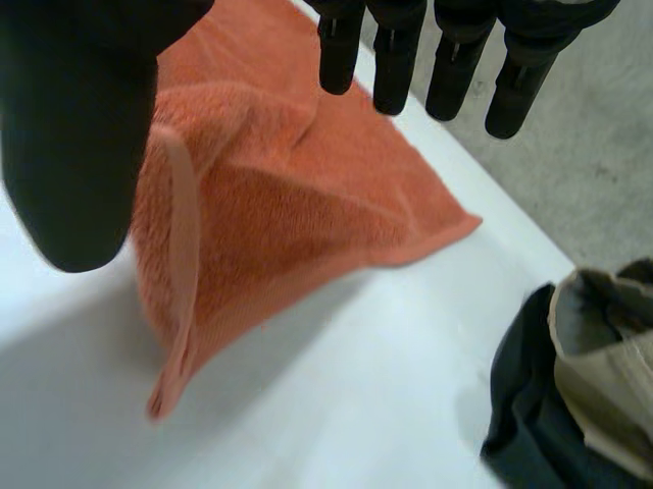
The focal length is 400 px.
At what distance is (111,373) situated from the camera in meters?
0.164

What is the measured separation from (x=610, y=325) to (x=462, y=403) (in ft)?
0.512

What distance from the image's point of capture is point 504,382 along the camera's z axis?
0.281 m

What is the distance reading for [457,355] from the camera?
0.283 m

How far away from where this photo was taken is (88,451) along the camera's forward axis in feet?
0.483

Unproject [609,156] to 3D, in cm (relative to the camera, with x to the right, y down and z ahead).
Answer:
(38.0, -11.3, 52.7)

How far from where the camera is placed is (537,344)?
1.069ft

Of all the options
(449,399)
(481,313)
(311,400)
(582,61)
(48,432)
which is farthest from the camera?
(582,61)

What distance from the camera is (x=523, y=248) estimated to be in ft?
1.574

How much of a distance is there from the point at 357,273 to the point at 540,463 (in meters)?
0.152

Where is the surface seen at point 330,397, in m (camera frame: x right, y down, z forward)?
(0.004, 0.082, 0.209)

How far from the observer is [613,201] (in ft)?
1.788

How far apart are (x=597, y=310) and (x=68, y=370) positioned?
1.209 ft

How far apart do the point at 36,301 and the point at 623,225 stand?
0.662m

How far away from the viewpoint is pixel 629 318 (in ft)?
1.011

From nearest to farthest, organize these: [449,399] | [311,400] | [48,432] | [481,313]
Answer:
1. [48,432]
2. [311,400]
3. [449,399]
4. [481,313]

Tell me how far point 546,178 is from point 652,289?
344 millimetres

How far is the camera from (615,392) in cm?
20.9

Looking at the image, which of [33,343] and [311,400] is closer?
[33,343]

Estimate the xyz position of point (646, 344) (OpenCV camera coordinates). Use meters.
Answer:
(0.162, 0.052, 0.200)

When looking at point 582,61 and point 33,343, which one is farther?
point 582,61

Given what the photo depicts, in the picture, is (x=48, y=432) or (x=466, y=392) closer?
(x=48, y=432)

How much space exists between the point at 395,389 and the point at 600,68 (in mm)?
500
